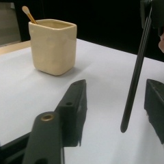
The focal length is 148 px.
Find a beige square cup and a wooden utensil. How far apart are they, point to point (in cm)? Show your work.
Beige square cup: pixel (53, 46), depth ≈ 30.4 cm
Wooden utensil: pixel (28, 13), depth ≈ 29.6 cm
Difference in the image plane ≈ 8.1 cm
Depth difference = 30.4 - 29.6 = 0.8 cm
Distance = √(difference in the image plane² + depth difference²) = √(8.1² + 0.8²) = 8.1 cm
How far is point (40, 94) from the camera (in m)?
0.284
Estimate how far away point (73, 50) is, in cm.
35.2
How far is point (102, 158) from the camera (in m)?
0.192
